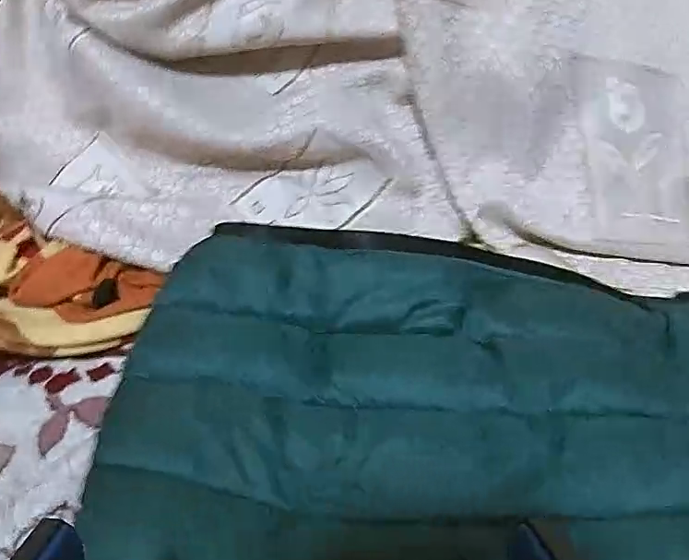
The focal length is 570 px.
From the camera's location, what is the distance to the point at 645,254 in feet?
1.453

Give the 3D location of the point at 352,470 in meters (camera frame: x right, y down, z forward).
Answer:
(0.003, 0.059, 0.171)

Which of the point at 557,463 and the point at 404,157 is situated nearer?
the point at 557,463

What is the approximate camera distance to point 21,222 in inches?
18.72

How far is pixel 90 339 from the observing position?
39.4 cm

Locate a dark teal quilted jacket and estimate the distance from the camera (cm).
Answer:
[528,449], 16.9 cm

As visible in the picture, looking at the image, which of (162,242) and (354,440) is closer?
(354,440)

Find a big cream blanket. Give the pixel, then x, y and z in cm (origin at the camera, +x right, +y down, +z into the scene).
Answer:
(389, 25), at (4.3, -22.5, 46.5)

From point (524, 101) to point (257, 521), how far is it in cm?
40.2

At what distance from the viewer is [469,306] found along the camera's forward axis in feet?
0.745

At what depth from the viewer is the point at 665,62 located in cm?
44.9

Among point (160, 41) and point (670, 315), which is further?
point (160, 41)

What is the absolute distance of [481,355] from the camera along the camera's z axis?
0.670ft

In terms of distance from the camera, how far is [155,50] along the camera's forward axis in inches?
18.50

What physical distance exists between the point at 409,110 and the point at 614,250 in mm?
211

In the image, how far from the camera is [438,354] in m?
0.206

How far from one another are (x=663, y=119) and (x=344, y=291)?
1.320 feet

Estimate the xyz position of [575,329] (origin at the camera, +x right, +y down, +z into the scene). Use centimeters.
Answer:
(9.4, 1.8, 21.7)

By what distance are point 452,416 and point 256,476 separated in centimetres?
6.8
